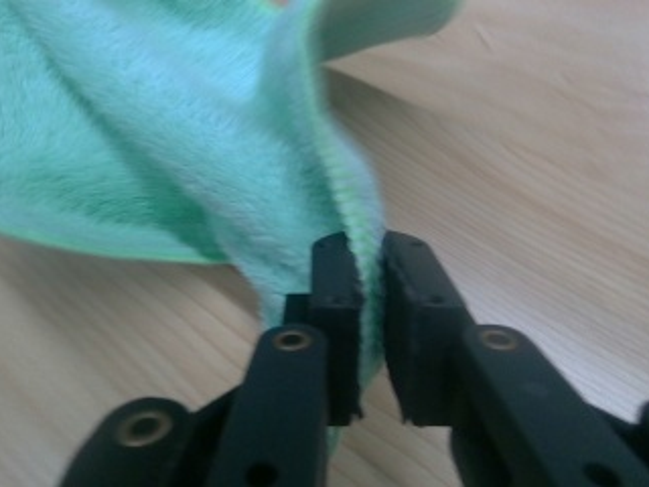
Operator: Who's farther from the camera here, the spot at pixel 601,364 or the green cloth located at 132,143? Tell me briefly.
Robot: The green cloth located at 132,143 is further away.
Operator: Give the 3D distance separating the green cloth located at 132,143 and the wooden table located at 587,183. Tell me briefly.
Robot: About 0.181 m.
Operator: With the spot at pixel 173,410 as zero, what's the depth of the spot at pixel 90,122? Tell me briefly.
Robot: It's 0.123 m farther away.
Operator: From where this photo was taken, how far away is the wooden table located at 587,183? Tell me briefly.
Robot: Depth: 0.177 m.
Operator: Taking 0.5 m as the threshold, is the spot at pixel 359,59 beyond it from the camera? Reply YES or NO.
Robot: NO.
